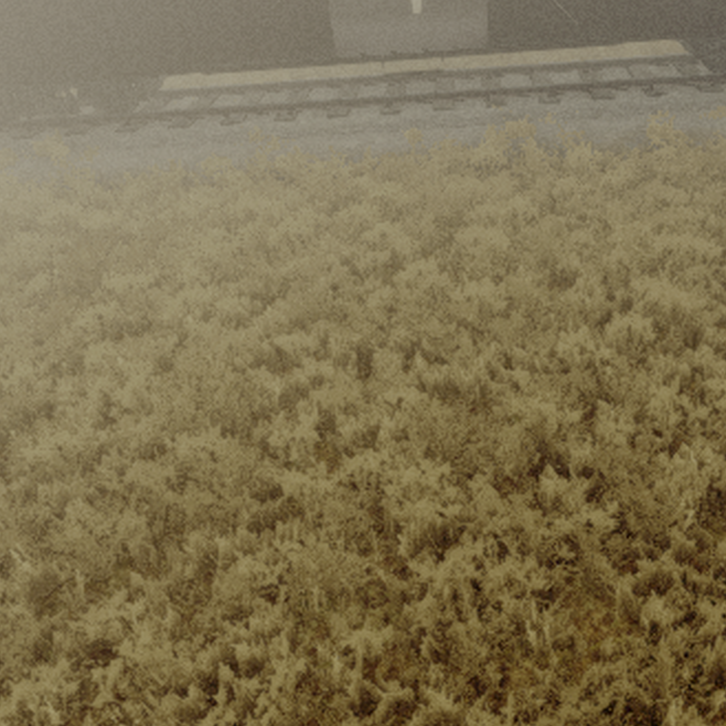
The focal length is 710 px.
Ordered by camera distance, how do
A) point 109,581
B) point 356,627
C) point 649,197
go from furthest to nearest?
point 649,197, point 109,581, point 356,627

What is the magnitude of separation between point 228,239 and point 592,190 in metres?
5.58

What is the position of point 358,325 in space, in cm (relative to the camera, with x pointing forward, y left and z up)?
(816, 2, 46)

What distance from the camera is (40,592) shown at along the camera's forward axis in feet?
20.9

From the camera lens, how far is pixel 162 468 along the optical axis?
6.60 meters

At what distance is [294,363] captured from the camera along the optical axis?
7995 millimetres

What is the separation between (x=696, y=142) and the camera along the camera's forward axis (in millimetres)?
11241

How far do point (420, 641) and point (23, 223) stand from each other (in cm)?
966

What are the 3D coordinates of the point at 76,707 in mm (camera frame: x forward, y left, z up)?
(5386, 1872, -2266)

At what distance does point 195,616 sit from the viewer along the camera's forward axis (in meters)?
5.81

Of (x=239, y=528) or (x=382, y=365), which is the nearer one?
(x=239, y=528)

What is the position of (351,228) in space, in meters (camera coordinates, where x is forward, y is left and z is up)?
(10.02, 0.13, 1.95)

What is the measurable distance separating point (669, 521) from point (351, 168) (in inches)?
316

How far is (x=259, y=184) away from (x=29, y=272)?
351cm

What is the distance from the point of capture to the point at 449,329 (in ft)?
25.3

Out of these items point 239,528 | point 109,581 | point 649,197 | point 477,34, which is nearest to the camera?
point 239,528

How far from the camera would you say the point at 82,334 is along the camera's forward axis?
8.87 meters

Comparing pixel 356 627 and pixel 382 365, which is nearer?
pixel 356 627

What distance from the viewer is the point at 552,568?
5.60 meters

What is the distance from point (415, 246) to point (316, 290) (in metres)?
1.53

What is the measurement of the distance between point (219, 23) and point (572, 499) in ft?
34.2

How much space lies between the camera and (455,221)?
1026 cm

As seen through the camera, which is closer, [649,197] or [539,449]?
[539,449]
